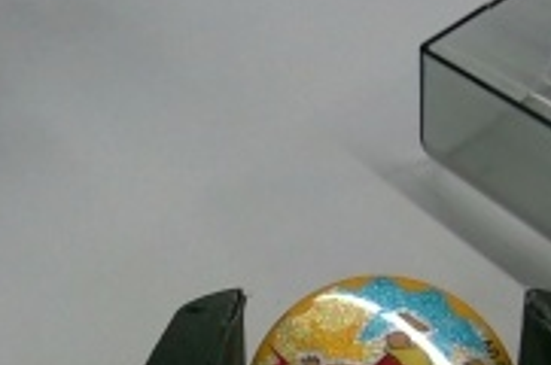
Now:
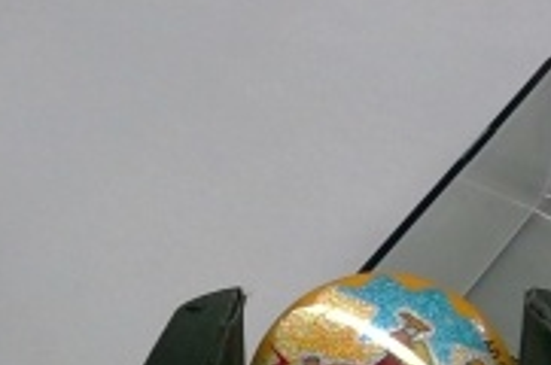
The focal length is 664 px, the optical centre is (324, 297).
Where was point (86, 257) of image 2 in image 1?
[260, 2]
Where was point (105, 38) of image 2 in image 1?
out of view
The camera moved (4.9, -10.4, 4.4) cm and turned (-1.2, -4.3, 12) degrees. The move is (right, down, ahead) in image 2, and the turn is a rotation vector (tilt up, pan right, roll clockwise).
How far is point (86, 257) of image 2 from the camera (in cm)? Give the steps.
Same point in image 1: (260, 2)
Lens distortion: small
With the camera's turn undone = (260, 2) rotated by (1.2, 4.3, -12) degrees = (248, 2)
Parallax in y = 2 - 257 = -255 px
Pixels from centre = 2 - 297 = -295 px
Depth = (focal length * move down - pixels from centre * move ahead) / parallax = (664 * (-10.4) - (-295) * 4.4) / (-255) = (-6905.6 - (-1298)) / (-255) = -5607.6 / (-255) = 22.0 cm
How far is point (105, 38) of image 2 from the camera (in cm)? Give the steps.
Same point in image 1: out of view, so can't triangulate
Depth: about 28.6 cm
